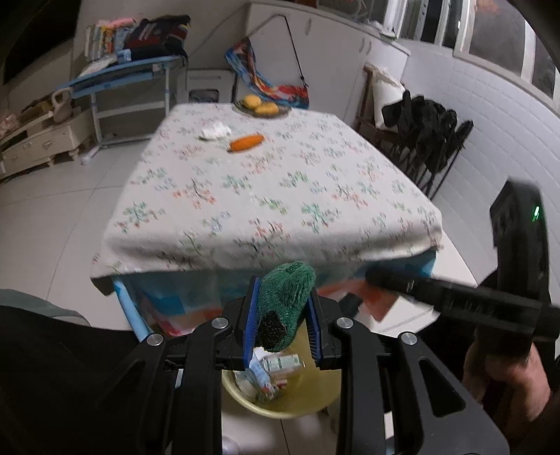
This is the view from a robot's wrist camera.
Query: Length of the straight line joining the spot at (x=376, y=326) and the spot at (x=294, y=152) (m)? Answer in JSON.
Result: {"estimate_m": 0.565}
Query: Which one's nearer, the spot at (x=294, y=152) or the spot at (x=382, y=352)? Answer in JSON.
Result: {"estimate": "spot at (x=382, y=352)"}
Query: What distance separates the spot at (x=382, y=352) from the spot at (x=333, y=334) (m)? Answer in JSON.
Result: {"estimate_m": 0.021}
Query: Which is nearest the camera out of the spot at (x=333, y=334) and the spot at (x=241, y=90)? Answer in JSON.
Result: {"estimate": "spot at (x=333, y=334)"}
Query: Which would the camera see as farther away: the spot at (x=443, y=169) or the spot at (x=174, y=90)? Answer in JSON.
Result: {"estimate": "spot at (x=174, y=90)"}
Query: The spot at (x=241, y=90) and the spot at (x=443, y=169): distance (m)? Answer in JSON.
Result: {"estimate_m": 1.274}
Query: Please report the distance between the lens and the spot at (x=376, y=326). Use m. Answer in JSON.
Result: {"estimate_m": 0.578}
